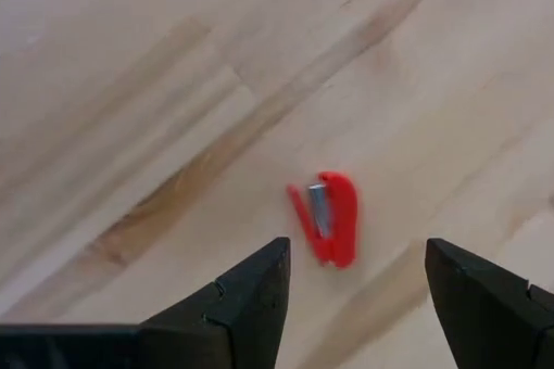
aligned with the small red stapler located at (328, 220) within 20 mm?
yes

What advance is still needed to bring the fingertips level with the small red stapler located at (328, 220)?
3.2 cm

